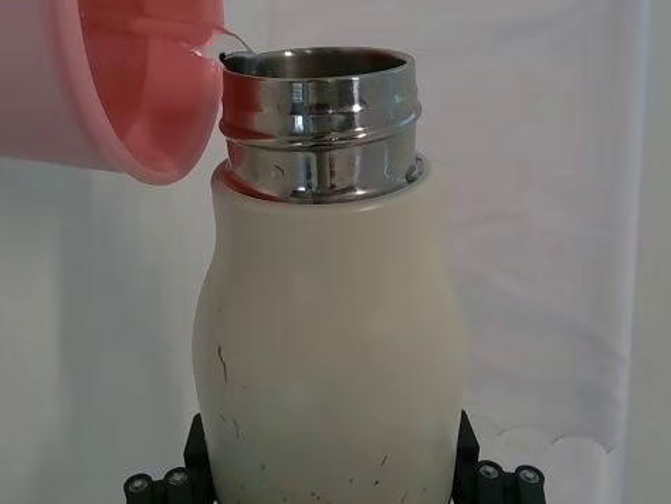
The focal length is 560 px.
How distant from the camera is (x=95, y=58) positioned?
13.5 cm

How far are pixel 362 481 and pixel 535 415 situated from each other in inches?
13.13

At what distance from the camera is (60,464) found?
0.716ft

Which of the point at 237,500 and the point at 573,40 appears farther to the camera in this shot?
the point at 573,40

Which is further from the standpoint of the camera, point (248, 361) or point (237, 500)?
point (237, 500)

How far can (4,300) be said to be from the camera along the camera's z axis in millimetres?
181

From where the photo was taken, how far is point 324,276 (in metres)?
0.110

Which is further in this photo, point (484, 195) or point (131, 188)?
point (484, 195)

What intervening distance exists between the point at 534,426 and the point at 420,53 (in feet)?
0.972

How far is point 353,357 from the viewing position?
0.374 feet

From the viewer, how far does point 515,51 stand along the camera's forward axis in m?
0.425

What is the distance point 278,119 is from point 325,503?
8.7 cm

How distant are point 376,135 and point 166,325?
0.778ft

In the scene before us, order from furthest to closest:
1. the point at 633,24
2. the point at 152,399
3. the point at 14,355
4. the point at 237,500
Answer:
the point at 633,24 > the point at 152,399 > the point at 14,355 > the point at 237,500

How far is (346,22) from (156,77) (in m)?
0.349

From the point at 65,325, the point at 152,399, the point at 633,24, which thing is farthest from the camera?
the point at 633,24

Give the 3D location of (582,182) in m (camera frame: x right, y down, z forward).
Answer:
(0.182, -0.051, 0.419)

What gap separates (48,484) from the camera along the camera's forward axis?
211mm

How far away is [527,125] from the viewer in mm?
425

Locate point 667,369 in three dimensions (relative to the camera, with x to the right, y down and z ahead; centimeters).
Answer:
(26.1, 9.3, 45.0)

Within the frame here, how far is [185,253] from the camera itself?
328 mm

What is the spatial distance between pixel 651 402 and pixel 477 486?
0.374 meters

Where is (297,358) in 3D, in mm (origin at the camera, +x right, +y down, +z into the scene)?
(-8, 22, 114)
